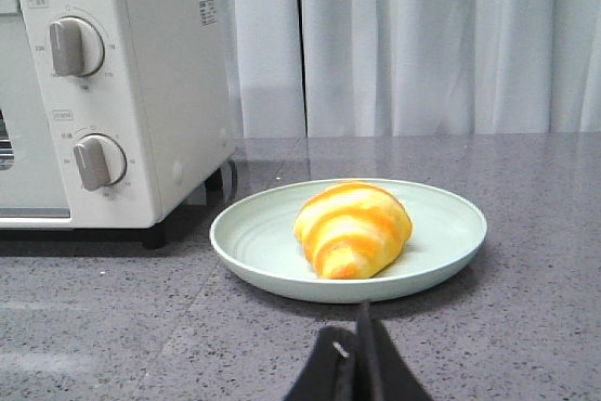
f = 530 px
- what depth is the plate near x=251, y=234 at
- 41.9 centimetres
- Sideways, where's the plate compared to the fingertips?
- 7.7 centimetres to the left
- Tell me how much farther the gripper must advance to line up with the bread.
- 22.1 centimetres
